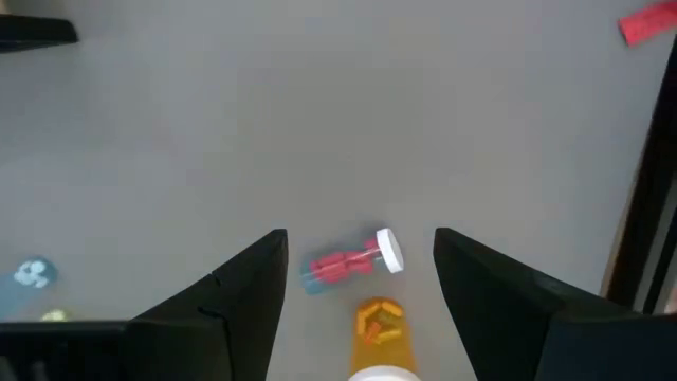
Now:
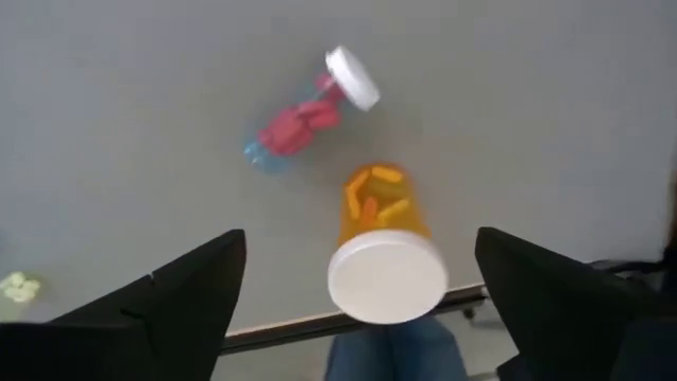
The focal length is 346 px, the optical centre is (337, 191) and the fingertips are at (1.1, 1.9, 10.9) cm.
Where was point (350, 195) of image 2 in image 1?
[361, 318]
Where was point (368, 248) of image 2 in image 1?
[375, 379]
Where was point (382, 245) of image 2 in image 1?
[384, 378]
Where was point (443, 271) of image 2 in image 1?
out of view
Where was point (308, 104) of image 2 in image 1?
[354, 256]
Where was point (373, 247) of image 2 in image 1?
[378, 379]
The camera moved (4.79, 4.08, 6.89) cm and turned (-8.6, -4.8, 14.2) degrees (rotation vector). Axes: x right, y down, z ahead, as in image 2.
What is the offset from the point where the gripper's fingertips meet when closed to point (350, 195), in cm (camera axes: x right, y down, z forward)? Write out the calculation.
In image 1: (361, 318)
Lens distortion: small
Corrected for the turn = (361, 318) rotated by (8.6, 4.8, -14.2) degrees = (412, 251)
Disparity in x = 412 - 350 = 62 px
Pixels from centre = 412 - 337 = 75 px
Depth = (focal length · move right - pixels from centre · move ahead) / disparity = (346 · 4.79 - 75 · 6.89) / 62 = (1657.34 - 516.75) / 62 = 1140.59 / 62 = 18.4 cm
Right of the camera = (x - centre x) · depth / focal length = (350 - 337) · 18.4 / 346 = 0.7 cm
Down from the camera = (y - centre y) · depth / focal length = (195 - 191) · 18.4 / 346 = 0.2 cm
Offset = (right, down, depth) - fingertips = (0.7, 0.2, 18.4) - (1.1, 1.9, 10.9) = (-0.4, -1.7, 7.5) cm
Would the fingertips close on that exact spot? no
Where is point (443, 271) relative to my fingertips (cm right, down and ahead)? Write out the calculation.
In image 1: out of view, so can't triangulate
Estimated depth ≈ 12.5 cm
Right of the camera = (x - centre x) · depth / focal length = (443 - 337) · 12.5 / 346 = 3.8 cm
Down from the camera = (y - centre y) · depth / focal length = (271 - 191) · 12.5 / 346 = 2.9 cm
Offset = (right, down, depth) - fingertips = (3.8, 2.9, 12.5) - (1.1, 1.9, 10.9) = (2.7, 1.0, 1.6) cm
Would the fingertips close on that exact spot? maybe
